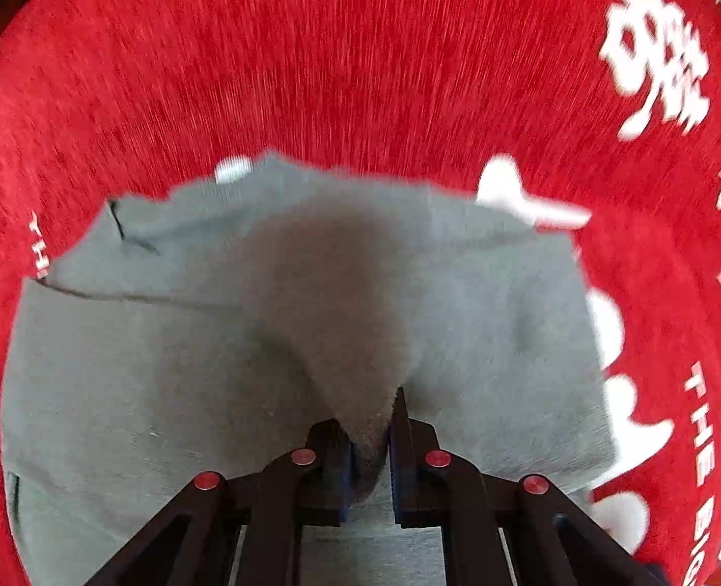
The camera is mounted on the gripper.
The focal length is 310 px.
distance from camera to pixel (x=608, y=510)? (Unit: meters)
roughly 0.111 meters
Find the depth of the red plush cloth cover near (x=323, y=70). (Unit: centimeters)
roughly 12.8 centimeters
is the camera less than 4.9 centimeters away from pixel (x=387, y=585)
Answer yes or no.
no
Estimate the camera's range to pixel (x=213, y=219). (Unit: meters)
roughly 0.187 meters
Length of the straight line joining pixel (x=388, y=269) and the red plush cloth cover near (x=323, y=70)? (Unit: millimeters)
roughly 119 millimeters
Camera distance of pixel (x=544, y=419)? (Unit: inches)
roughly 5.8 inches
